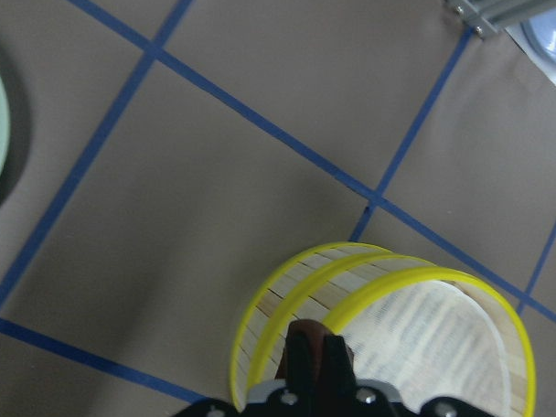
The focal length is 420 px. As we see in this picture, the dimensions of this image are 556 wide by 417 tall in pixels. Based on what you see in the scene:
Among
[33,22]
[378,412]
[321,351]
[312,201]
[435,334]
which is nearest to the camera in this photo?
[378,412]

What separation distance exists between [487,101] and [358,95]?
0.540 feet

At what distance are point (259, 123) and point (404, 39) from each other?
17.9 cm

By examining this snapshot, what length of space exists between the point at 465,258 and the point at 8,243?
1.429ft

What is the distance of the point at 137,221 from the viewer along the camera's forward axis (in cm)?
34.6

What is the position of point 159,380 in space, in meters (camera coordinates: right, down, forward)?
(-0.100, 0.146, 0.358)

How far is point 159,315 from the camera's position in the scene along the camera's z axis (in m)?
0.355

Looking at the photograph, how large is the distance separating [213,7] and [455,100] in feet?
0.875

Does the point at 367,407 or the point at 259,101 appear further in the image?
the point at 259,101

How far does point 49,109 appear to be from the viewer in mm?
320

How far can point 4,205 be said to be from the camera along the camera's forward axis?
0.312 metres

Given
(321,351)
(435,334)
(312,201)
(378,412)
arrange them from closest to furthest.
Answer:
(378,412) → (321,351) → (435,334) → (312,201)

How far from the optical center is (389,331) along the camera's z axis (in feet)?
1.090

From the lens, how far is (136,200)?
345mm

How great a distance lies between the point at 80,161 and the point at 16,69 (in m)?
0.078

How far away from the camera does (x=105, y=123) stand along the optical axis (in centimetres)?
33.4

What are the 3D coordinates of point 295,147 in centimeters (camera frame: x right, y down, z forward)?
(1.6, -5.6, 39.0)

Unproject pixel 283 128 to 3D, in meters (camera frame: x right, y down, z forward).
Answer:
(0.005, -0.073, 0.385)

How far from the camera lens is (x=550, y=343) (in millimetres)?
519

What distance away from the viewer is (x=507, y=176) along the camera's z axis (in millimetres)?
480

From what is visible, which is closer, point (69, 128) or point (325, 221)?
point (69, 128)

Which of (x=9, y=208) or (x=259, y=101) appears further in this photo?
(x=259, y=101)

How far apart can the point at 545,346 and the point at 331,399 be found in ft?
1.700
